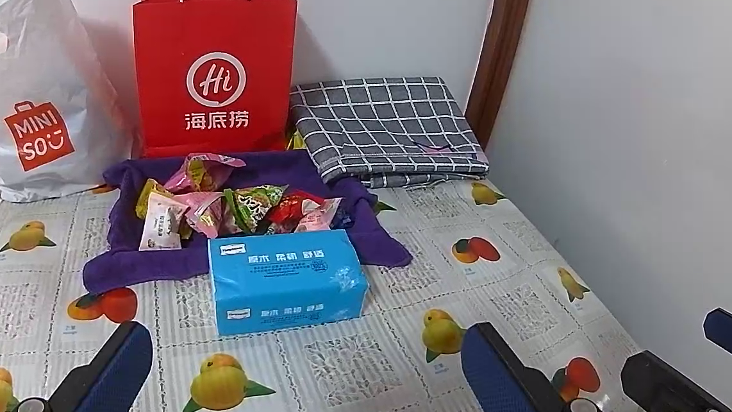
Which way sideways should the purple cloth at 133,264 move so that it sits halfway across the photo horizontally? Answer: right
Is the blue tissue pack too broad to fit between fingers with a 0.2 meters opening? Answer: nope
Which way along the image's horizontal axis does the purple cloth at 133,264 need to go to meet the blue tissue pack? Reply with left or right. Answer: right
